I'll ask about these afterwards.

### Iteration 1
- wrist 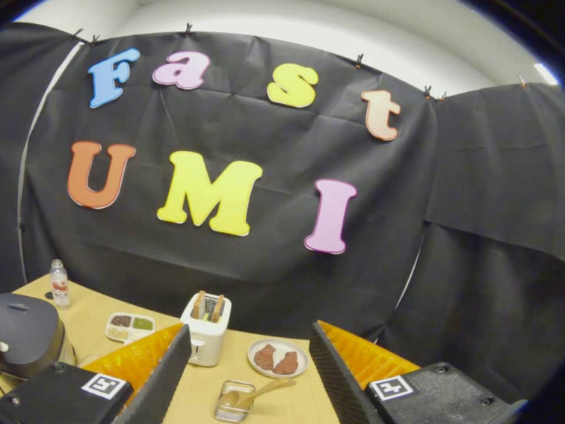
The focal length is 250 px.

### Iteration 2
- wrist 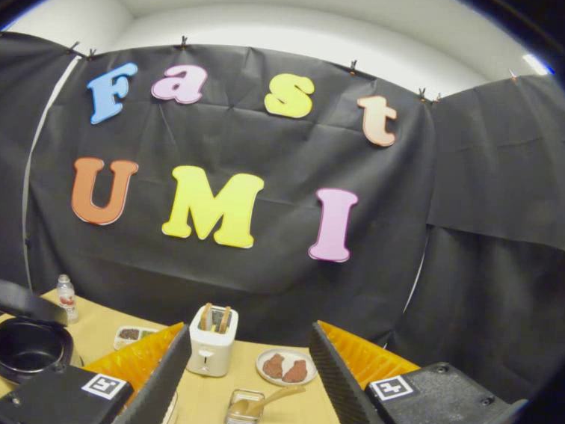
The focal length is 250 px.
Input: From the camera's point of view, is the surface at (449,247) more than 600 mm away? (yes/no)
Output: Yes
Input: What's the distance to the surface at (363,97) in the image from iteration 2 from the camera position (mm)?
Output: ~1002 mm
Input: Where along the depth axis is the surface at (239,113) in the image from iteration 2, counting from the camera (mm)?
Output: ~910 mm
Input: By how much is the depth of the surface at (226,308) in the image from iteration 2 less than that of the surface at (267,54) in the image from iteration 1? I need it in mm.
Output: 236 mm
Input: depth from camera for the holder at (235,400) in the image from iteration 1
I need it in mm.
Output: ~335 mm
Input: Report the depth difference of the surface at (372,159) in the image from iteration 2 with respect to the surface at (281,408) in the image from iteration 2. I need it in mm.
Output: ~562 mm
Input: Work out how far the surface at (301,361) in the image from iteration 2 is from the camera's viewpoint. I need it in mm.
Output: ~640 mm
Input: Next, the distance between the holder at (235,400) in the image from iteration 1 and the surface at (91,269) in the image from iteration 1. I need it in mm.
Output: ~830 mm
